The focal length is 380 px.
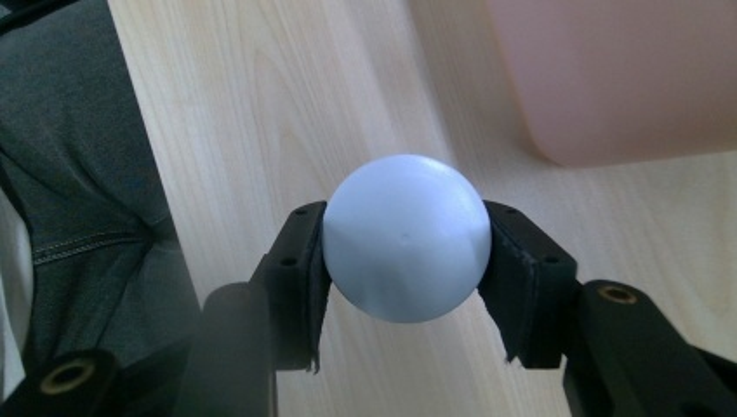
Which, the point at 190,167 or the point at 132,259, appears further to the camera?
the point at 132,259

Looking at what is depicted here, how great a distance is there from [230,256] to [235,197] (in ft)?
0.100

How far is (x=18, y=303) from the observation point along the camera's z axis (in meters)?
0.254

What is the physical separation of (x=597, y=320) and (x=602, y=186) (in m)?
0.138

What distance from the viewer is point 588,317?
0.063 meters

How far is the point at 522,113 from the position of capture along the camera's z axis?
6.94 inches

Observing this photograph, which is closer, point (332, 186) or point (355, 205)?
point (355, 205)

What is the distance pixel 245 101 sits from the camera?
19.0 centimetres

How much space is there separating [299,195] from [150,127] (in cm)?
8.6

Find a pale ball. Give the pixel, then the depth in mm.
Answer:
[405,251], 79 mm

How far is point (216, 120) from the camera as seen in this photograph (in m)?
0.192

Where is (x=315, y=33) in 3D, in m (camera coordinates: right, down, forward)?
(-0.026, -0.086, 0.186)

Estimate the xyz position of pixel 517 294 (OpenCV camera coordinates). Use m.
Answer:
(0.030, 0.017, 0.075)

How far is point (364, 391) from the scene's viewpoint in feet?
0.617

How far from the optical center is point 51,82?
266mm

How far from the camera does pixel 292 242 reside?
0.080m

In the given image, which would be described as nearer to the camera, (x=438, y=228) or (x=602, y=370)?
(x=602, y=370)

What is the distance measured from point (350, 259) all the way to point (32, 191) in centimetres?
30.7
